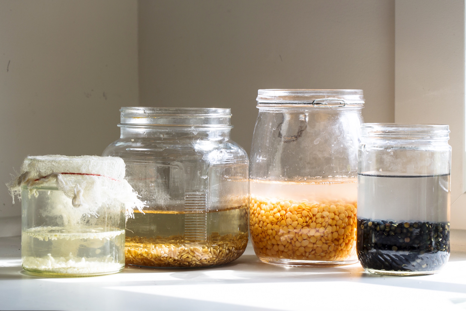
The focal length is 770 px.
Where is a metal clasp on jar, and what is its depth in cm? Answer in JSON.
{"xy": [326, 104], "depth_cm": 72.7}
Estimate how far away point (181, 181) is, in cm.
70.4
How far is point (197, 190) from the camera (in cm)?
70.7
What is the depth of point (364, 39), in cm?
82.8
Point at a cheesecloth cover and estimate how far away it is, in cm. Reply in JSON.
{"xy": [79, 181], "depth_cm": 66.3}
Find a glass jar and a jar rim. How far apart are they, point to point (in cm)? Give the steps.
Glass jar: pixel (305, 176), depth ≈ 72.2 cm
Jar rim: pixel (175, 117), depth ≈ 72.2 cm
Offset across the image ≈ 13.3 cm
Depth offset = 72.2 − 72.2 = 0.0 cm
Distance = √(offset across the image² + depth offset²) = √(13.3² + 0.0²) = 13.3 cm
